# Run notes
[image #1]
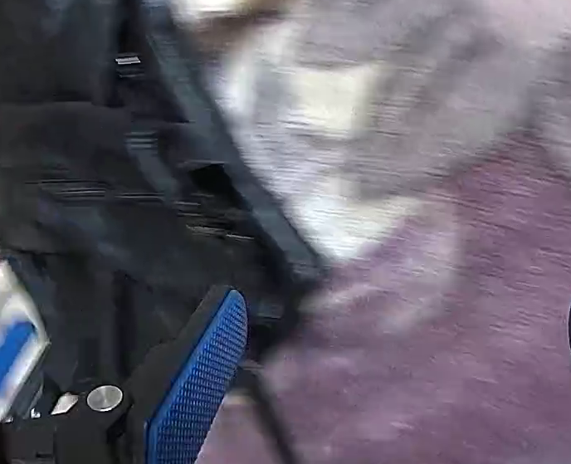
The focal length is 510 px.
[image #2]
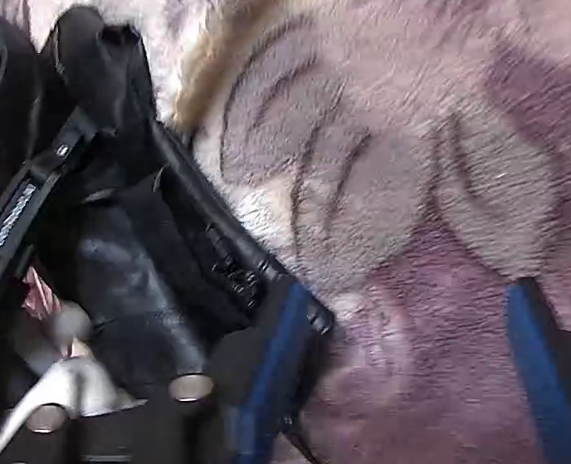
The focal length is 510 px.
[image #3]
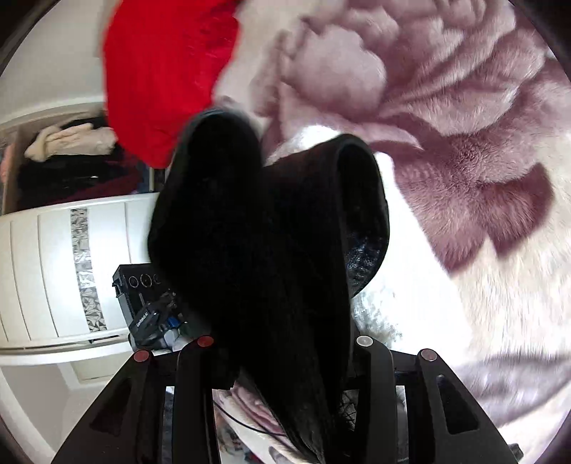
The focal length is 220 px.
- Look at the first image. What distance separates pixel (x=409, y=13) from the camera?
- roughly 17.2 centimetres
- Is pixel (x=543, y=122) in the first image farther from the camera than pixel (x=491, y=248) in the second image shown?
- no
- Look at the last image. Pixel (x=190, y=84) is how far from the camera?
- roughly 46.5 centimetres
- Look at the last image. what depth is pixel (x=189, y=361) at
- roughly 6.5 centimetres
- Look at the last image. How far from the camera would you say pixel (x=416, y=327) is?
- roughly 15.0 centimetres
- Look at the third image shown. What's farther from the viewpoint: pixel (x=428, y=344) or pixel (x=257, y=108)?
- pixel (x=257, y=108)
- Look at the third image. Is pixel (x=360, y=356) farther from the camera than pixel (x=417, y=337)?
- no
